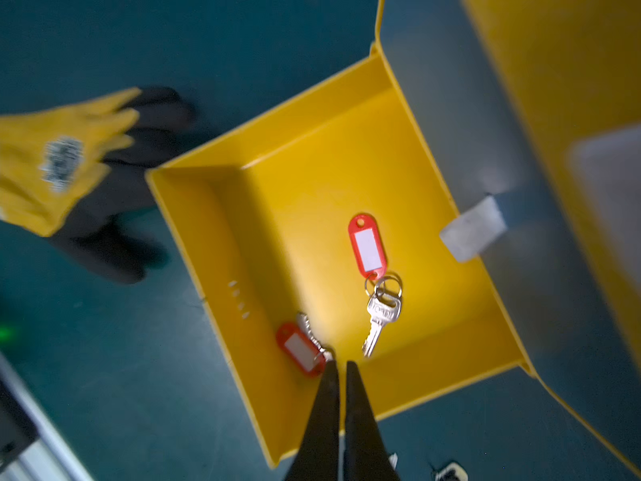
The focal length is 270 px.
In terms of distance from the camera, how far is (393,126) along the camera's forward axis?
0.686 ft

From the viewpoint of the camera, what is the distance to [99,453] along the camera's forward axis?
0.250 metres

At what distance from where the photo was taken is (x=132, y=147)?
185 millimetres

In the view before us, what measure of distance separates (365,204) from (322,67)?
109 millimetres

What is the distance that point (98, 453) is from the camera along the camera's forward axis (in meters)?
0.251

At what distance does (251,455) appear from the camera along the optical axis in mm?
239

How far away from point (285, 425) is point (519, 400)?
189 millimetres

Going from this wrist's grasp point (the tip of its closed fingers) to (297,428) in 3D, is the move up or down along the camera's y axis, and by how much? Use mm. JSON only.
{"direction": "down", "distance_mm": 66}

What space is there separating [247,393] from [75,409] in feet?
0.680

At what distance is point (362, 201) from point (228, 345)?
0.441 feet

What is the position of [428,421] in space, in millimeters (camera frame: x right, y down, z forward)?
(90, 140, 225)

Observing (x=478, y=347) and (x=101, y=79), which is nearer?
(x=478, y=347)

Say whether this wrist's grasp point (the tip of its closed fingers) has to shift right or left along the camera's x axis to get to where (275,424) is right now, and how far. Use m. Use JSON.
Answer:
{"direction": "left", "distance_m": 0.031}

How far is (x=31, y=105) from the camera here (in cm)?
23.7

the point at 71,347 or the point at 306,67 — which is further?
the point at 71,347

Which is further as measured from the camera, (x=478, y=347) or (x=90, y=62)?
(x=90, y=62)

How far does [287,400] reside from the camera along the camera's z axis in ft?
0.659

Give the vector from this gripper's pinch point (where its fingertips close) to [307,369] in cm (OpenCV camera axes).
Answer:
(-1.4, 5.0, 12.8)

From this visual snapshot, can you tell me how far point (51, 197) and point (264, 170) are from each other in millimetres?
157

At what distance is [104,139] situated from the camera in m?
0.192

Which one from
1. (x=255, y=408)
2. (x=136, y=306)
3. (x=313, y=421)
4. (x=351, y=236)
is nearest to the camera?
(x=313, y=421)

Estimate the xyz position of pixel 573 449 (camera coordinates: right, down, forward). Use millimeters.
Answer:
(205, 158, 217)

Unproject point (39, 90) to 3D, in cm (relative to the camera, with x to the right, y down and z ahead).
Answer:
(-24.4, -12.1, 23.6)

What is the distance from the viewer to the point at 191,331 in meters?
0.236

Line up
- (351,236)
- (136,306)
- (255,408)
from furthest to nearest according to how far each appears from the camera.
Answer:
(136,306) > (351,236) > (255,408)

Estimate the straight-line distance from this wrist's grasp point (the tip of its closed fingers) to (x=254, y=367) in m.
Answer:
0.096
